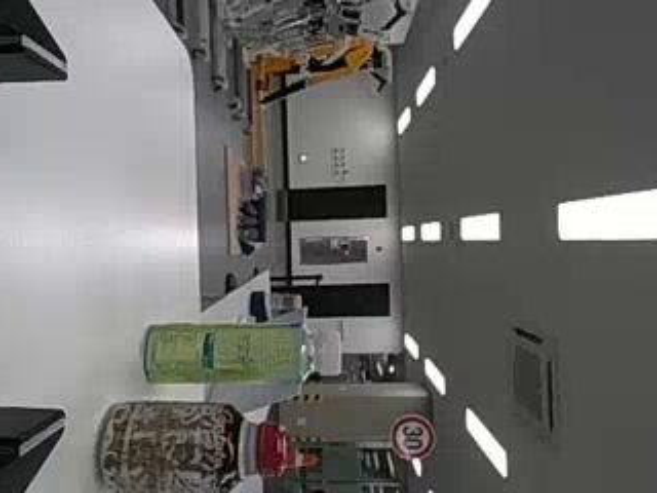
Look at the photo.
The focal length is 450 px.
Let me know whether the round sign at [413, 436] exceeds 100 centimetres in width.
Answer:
nope
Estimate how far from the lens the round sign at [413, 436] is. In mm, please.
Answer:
The round sign at [413, 436] sits about 4644 millimetres away.
